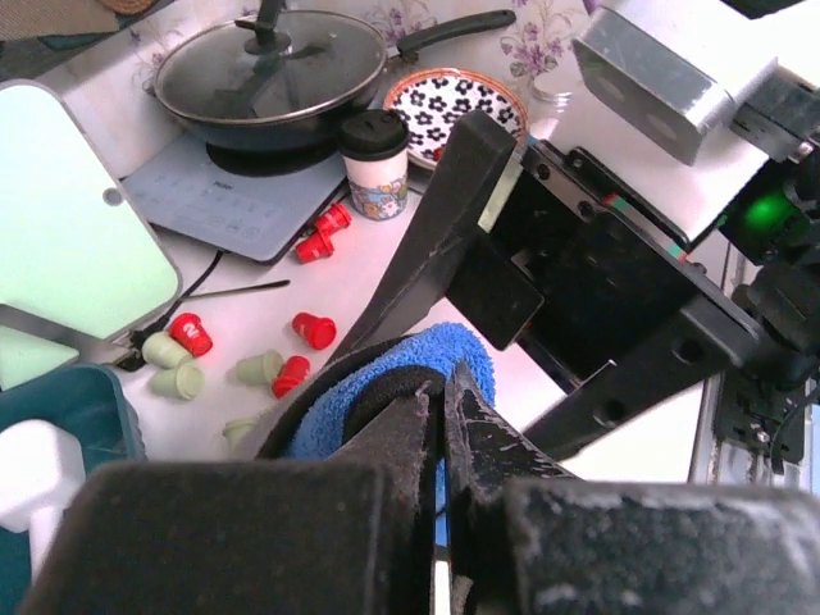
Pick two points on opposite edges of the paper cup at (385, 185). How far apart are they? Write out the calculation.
True size ≈ 6.9 cm
Endpoints: (351, 190), (406, 183)
Apparent size = √((406 − 351)² + (190 − 183)²) = 55 px
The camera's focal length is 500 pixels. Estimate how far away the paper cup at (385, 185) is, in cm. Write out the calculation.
Depth = focal length × true size / apparent size = 500 × 6.9 / 55 = 62.7 cm
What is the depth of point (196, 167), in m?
0.675
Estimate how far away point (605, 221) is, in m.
0.160
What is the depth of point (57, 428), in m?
0.457
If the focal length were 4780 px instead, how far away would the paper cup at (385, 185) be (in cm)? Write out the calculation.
Depth = focal length × true size / apparent size = 4780 × 6.9 / 55 = 599.7 cm
